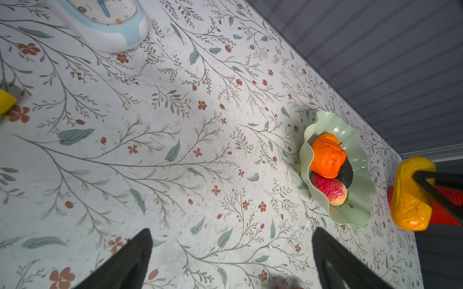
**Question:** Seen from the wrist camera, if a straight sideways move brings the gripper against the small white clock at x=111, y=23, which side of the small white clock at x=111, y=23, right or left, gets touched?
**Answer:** right

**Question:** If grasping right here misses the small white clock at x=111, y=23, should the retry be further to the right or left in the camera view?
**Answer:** left

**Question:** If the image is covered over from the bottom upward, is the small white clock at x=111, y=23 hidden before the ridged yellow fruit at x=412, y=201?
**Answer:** no

